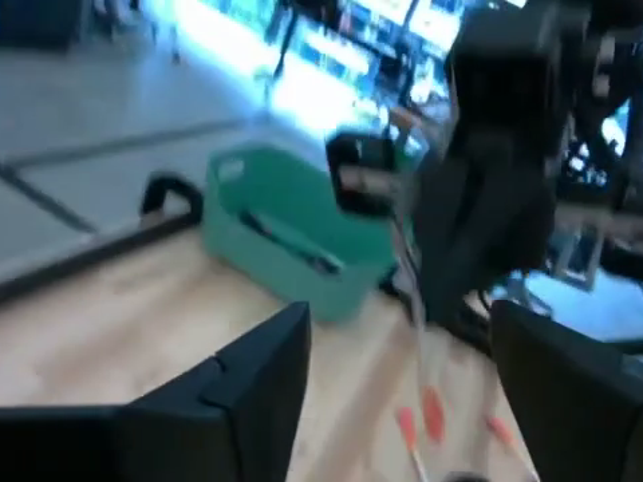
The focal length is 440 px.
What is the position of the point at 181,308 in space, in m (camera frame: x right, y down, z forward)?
(-0.158, 0.077, 0.510)

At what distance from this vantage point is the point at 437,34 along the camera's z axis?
13.184 feet

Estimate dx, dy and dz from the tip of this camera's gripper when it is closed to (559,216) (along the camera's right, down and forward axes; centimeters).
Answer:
(9.2, -3.2, 8.7)

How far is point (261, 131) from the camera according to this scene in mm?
3447

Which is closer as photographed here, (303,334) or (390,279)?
(303,334)

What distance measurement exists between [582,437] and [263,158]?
63.9 centimetres

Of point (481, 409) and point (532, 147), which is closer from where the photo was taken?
point (532, 147)

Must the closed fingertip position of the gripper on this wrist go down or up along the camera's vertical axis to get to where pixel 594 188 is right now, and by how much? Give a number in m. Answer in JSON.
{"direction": "up", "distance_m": 0.045}

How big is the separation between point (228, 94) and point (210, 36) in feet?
4.678

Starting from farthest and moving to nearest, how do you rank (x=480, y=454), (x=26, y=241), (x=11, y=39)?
(x=11, y=39)
(x=26, y=241)
(x=480, y=454)

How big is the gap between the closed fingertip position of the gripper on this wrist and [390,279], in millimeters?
599

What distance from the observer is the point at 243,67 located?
455.0 centimetres

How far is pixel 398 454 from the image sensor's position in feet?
1.477

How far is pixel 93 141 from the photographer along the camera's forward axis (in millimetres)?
2396

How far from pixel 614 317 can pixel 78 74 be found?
409.2 centimetres

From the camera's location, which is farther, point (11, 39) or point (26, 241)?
point (11, 39)

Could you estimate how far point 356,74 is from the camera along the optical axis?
442.6cm

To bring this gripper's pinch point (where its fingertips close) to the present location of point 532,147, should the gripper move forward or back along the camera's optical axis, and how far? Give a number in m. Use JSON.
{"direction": "forward", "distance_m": 0.092}

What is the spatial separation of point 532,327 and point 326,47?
4.784 meters

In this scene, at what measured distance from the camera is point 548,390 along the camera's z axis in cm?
7.6

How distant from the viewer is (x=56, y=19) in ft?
9.975

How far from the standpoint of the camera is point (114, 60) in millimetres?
3438

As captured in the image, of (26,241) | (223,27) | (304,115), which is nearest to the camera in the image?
(26,241)

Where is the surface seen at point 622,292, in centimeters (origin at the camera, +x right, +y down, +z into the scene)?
(257.2, 44.1, 346.4)

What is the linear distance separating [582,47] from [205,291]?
473 mm

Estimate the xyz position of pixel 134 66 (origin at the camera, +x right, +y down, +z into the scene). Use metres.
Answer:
(-1.444, -1.361, 3.518)

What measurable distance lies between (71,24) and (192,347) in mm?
3489
